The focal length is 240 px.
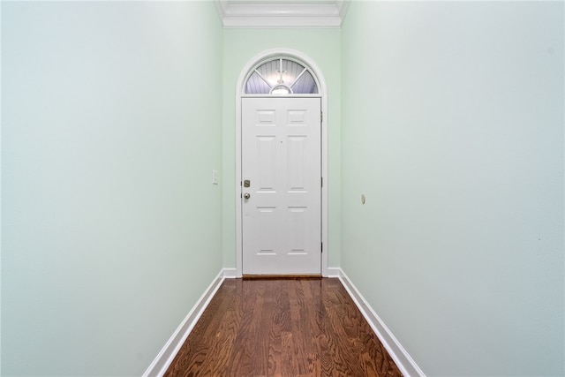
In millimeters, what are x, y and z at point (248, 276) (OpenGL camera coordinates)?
(-366, -950, -2623)

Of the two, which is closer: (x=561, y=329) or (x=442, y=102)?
(x=561, y=329)

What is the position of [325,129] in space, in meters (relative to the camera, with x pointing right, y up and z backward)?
(0.46, 0.64, -2.64)

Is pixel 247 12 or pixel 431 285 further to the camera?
pixel 247 12

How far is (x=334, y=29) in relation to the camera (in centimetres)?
264

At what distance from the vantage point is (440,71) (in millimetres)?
1019

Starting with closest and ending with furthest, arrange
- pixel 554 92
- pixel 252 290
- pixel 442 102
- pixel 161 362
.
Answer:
pixel 554 92, pixel 442 102, pixel 161 362, pixel 252 290

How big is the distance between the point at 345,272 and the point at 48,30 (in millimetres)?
2536

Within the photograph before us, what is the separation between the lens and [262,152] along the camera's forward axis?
2.64 meters

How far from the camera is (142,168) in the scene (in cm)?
112

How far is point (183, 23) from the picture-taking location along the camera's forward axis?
1602 millimetres

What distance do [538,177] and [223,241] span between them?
244 centimetres

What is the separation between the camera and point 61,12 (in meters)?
0.74

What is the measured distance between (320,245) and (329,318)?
36.8 inches

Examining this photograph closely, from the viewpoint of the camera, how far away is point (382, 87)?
160 centimetres

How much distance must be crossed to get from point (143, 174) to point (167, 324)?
0.85m

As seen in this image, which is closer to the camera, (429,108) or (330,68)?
(429,108)

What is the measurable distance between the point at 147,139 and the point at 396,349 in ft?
5.63

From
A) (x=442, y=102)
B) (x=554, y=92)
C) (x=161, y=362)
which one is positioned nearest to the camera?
(x=554, y=92)

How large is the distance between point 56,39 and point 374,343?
2.02m

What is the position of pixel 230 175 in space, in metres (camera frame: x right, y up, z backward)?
(-0.56, 0.14, -2.62)

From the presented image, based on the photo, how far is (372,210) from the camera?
68.8 inches

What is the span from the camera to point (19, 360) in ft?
2.08
